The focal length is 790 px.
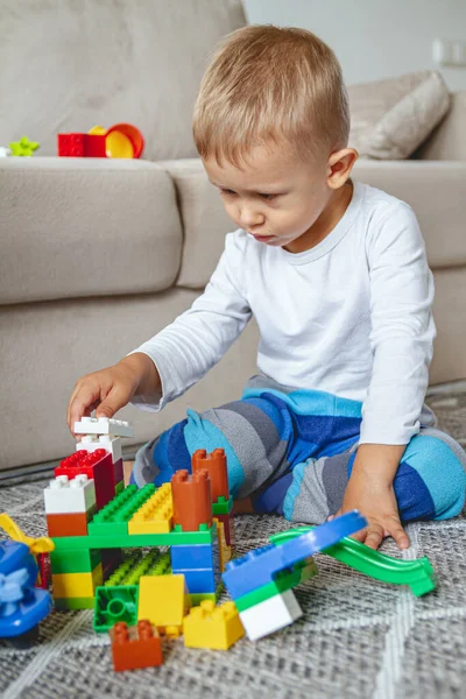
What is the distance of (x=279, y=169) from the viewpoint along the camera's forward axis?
78cm

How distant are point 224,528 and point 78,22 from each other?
1.25 metres

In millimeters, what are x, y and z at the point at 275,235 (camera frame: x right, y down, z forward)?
(45, -121, 841)

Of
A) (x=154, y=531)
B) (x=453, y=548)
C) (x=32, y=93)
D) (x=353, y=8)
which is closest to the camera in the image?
(x=154, y=531)

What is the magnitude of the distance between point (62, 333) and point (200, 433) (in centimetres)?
32

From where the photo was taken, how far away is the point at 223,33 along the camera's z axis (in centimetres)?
180

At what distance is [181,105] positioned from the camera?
170cm

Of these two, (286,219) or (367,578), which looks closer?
(367,578)

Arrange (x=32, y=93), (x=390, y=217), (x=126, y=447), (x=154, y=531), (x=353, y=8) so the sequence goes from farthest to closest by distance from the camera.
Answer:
(x=353, y=8) > (x=32, y=93) > (x=126, y=447) > (x=390, y=217) > (x=154, y=531)

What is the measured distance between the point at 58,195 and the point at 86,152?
0.29 meters

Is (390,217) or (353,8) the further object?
(353,8)

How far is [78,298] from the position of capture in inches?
43.8

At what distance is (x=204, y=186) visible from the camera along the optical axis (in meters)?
1.19

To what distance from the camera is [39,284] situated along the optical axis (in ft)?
3.41

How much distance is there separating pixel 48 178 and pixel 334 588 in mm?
661

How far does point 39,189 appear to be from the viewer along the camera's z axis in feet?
3.37

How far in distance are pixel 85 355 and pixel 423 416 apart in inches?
19.0

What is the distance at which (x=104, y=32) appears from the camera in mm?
1632

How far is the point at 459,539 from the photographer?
0.75 meters

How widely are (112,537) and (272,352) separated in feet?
1.43

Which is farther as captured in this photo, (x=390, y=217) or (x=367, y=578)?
(x=390, y=217)

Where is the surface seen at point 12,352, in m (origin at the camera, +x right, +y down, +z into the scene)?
(-0.30, 0.00, 1.06)

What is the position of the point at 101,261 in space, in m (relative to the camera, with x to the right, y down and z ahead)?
(-0.18, -0.12, 1.08)
